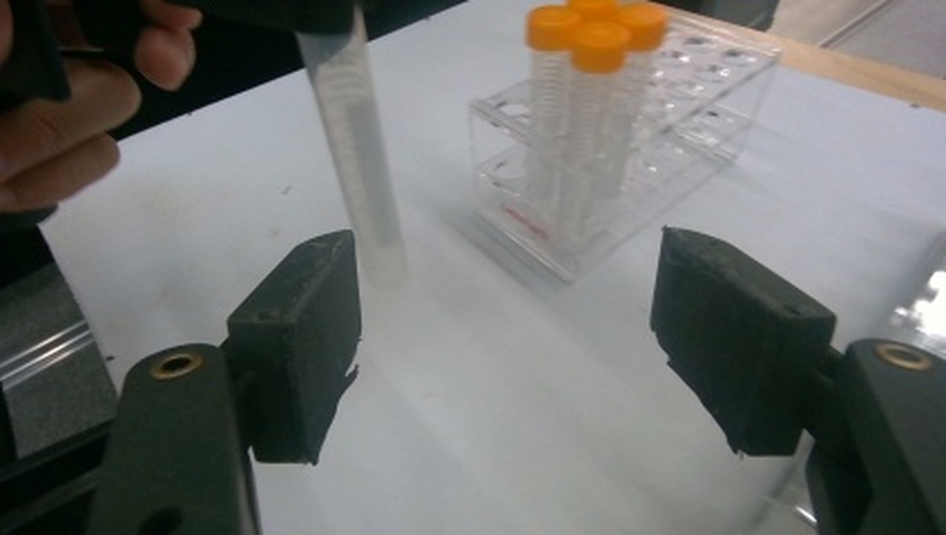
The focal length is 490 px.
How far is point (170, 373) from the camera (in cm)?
6.7
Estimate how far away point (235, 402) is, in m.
0.064
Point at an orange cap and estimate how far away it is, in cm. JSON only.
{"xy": [645, 36], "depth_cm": 18.3}
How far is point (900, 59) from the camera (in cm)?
175.4
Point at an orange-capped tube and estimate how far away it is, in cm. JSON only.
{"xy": [547, 32], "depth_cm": 18.7}
